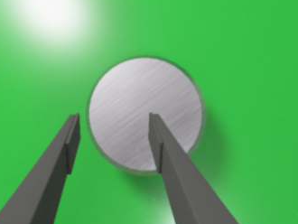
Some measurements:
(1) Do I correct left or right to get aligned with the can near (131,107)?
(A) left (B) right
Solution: (B)
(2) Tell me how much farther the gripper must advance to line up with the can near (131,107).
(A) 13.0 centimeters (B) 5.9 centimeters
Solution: (B)
